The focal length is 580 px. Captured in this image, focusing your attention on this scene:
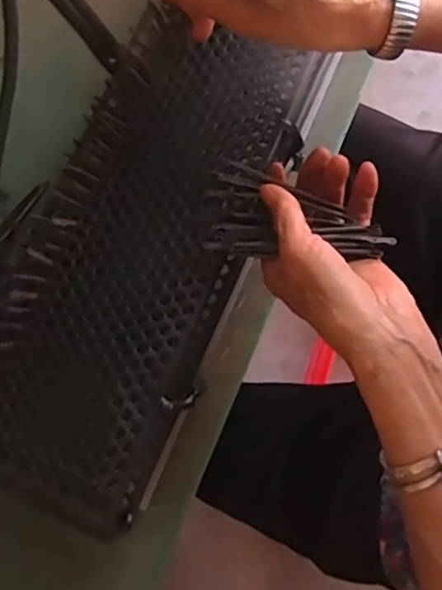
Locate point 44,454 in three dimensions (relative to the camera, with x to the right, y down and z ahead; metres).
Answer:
(-0.118, 0.103, 0.424)

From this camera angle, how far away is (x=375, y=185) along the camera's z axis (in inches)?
14.63

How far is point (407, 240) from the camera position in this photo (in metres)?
0.561

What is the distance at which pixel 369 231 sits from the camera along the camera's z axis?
1.213 feet

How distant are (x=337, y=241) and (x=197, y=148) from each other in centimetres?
12.2

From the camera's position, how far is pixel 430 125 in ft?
3.737

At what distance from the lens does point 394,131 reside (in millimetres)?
572

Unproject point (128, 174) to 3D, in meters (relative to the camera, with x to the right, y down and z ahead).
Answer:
(-0.067, -0.090, 0.418)

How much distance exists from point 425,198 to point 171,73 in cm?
28.2

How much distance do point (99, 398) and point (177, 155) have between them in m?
0.176

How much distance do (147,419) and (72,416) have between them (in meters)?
0.054

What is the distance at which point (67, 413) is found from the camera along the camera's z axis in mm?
419

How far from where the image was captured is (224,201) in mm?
399

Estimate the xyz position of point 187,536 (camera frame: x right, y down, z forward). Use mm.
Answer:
(-55, 411, 1104)

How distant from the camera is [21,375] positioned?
427mm

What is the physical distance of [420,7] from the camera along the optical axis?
12.30 inches
